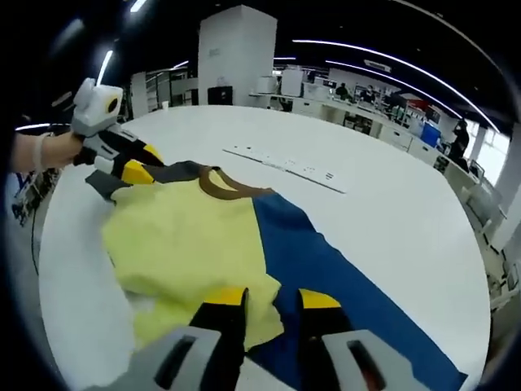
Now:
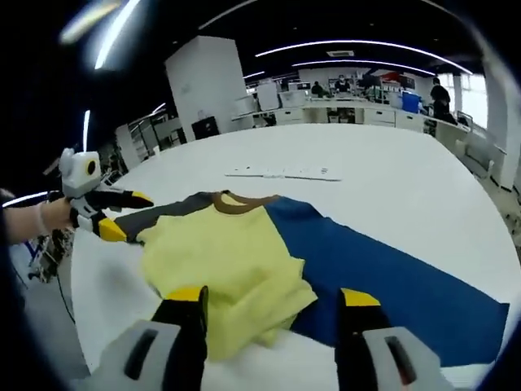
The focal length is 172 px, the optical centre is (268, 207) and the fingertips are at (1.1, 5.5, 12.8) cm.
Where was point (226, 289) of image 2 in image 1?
[179, 290]
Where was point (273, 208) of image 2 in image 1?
[262, 203]
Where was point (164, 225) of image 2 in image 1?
[140, 188]
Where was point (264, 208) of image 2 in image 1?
[252, 201]
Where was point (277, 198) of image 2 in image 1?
[269, 192]
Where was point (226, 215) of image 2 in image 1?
[209, 196]
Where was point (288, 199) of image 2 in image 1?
[281, 197]
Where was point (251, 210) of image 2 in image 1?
[238, 199]
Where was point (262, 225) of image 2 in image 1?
[244, 220]
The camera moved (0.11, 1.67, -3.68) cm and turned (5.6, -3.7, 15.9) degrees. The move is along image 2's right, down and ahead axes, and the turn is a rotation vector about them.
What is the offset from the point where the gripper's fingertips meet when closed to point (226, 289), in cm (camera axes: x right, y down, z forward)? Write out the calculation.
In image 1: (179, 290)
Lens distortion: too large to triangulate
Depth ≈ 13.6 cm
Right of the camera ≈ -3.7 cm
Down from the camera ≈ 7.2 cm
From the fingertips = (right, down, depth) - fingertips = (-3.7, 7.2, 13.6) - (1.1, 5.5, 12.8) = (-4.8, 1.7, 0.8) cm
Would closing now pinch that exact spot? maybe
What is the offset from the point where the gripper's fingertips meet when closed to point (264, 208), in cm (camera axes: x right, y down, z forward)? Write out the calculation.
In image 1: (252, 201)
Lens distortion: small
With the camera's turn undone = (252, 201) rotated by (-5.6, 3.7, -15.9) degrees = (264, 221)
Shift in y = 221 - 208 = 13 px
Pixels from centre = 221 - 207 = 14 px
Depth = (focal length * move down - pixels from centre * move ahead) / shift = (172 * 1.67 - 14 * (-3.68)) / 13 = (287.24 - (-51.52)) / 13 = 338.76 / 13 = 26.1 cm
Right of the camera = (x - centre x) * depth / focal length = (264 - 268) * 26.1 / 172 = -0.6 cm
Down from the camera = (y - centre y) * depth / focal length = (208 - 207) * 26.1 / 172 = 0.2 cm
From the fingertips = (right, down, depth) - fingertips = (-0.6, 0.2, 26.1) - (1.1, 5.5, 12.8) = (-1.7, -5.3, 13.3) cm
Would closing now pinch that exact spot? no
